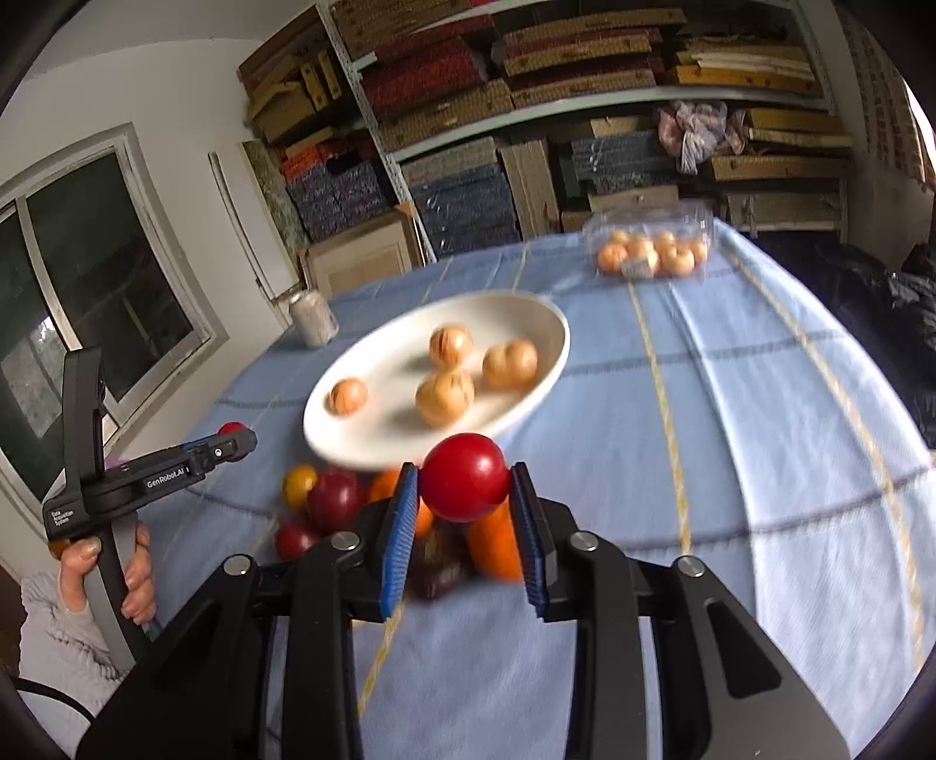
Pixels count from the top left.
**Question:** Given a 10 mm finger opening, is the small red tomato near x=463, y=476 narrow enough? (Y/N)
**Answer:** N

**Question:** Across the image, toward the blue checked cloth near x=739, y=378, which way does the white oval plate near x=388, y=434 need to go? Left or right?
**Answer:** right

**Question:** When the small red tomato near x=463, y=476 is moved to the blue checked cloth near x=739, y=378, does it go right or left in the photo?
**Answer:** right

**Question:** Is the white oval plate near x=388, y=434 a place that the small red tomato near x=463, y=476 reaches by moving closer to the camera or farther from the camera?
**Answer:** farther

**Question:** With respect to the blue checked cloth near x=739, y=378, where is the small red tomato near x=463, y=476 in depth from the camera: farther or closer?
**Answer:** closer

